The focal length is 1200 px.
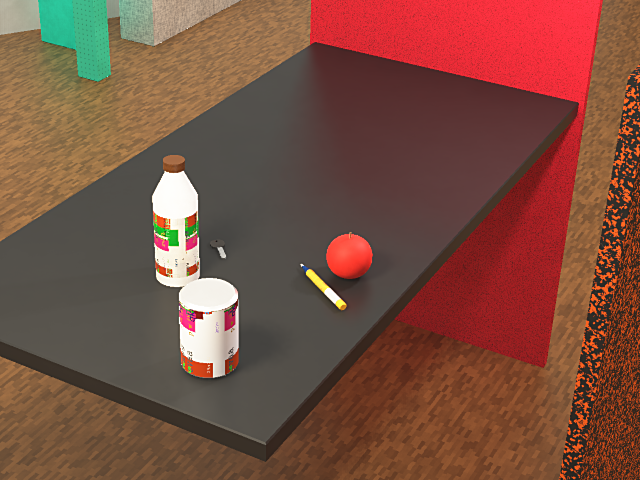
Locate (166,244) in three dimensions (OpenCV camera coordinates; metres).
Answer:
(-0.215, 0.006, 1.682)

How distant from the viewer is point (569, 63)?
7.530 feet

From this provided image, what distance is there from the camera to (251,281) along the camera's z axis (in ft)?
5.688

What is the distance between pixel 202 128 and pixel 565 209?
771 mm

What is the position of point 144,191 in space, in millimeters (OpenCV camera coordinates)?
(-286, -79, 1958)

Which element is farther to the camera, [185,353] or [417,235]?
[417,235]

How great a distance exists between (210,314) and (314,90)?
3.095 feet

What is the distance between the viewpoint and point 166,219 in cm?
166.1

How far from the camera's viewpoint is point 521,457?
2.378 m

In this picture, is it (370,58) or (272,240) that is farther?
(370,58)

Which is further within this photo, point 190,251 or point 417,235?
point 417,235

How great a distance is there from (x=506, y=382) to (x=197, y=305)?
1.259 m

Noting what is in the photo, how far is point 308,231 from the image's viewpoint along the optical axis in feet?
6.110

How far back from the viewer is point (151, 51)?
4154mm

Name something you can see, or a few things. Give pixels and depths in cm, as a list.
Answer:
- can (209, 328): 148.8 cm
- marker (324, 288): 170.5 cm

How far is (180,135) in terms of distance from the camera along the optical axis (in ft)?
7.028

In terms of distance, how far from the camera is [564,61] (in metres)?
2.298

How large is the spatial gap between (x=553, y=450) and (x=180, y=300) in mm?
1160
